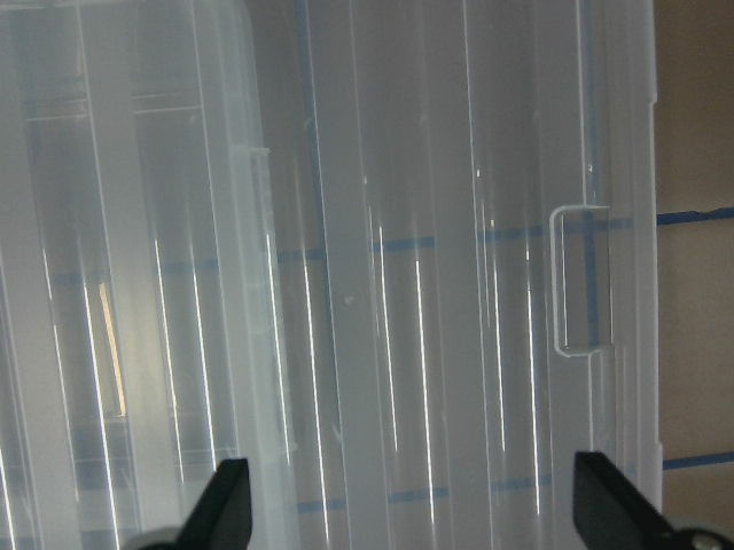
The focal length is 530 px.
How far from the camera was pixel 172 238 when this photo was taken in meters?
0.47

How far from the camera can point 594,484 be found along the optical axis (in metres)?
0.13

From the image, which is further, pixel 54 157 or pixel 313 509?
pixel 313 509

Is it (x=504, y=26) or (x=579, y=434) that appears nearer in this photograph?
(x=504, y=26)

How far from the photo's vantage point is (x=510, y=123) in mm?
478

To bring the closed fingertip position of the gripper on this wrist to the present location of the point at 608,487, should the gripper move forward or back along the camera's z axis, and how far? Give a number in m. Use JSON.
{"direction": "back", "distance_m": 0.036}

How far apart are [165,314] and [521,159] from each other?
34.8cm

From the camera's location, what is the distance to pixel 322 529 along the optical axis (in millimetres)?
508

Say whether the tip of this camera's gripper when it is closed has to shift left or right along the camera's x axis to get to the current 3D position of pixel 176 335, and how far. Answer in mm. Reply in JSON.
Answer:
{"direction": "left", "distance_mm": 185}

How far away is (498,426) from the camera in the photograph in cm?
50.7

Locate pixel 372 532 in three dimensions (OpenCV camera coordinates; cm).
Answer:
(0.3, 24.7, 51.1)

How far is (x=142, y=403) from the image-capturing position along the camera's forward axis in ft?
1.59

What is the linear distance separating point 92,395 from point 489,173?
1.350ft

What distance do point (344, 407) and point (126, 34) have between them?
0.38 m

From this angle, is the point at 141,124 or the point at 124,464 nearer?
the point at 141,124

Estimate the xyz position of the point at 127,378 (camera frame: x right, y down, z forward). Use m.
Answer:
(-0.218, 0.094, 0.482)

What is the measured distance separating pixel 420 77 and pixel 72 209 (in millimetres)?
325

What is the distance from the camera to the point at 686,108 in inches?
18.98

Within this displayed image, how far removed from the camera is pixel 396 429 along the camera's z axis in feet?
1.65

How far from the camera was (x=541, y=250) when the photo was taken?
49.1cm

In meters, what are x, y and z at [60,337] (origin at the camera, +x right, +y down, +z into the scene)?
(-0.276, 0.056, 0.475)

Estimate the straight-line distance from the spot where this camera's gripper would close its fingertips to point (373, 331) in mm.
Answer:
332

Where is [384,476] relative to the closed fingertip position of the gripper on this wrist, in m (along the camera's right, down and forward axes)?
(0.003, 0.133, 0.346)

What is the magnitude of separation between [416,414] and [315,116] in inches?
11.33

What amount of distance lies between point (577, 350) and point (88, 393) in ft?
1.48
